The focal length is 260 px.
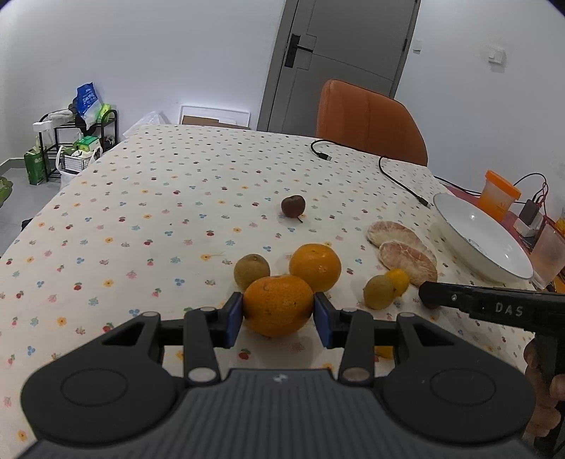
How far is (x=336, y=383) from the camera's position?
0.184ft

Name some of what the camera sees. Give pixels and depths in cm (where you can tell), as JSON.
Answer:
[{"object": "brownish-green fruit", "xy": [252, 271], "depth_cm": 17.4}, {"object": "small yellow citrus", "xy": [398, 281], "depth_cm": 19.8}, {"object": "orange-lidded jar", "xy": [499, 192], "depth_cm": 41.1}, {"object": "black cable", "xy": [404, 186]}, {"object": "charger", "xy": [529, 215]}, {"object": "plastic cup", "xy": [549, 254]}]

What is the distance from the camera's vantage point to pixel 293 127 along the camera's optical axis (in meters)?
1.63

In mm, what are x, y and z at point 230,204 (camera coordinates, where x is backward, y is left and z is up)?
(-272, 53, 33)

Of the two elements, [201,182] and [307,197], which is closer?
[201,182]

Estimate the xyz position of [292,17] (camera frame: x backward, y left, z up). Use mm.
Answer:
(-1178, -71, 1313)

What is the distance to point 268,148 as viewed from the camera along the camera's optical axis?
0.44 meters

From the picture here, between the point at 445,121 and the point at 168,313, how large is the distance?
1470 millimetres

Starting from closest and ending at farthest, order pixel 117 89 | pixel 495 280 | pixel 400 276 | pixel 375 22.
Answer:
pixel 400 276
pixel 495 280
pixel 375 22
pixel 117 89

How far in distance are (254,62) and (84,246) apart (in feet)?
5.25

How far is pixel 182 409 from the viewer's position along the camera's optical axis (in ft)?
0.15

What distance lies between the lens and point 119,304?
0.484ft

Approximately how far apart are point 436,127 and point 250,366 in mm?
1489

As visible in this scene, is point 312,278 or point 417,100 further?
point 417,100

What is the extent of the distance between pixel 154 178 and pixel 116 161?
0.279 feet

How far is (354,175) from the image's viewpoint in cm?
42.7

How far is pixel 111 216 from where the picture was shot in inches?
8.41

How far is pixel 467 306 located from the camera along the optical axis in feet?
0.45
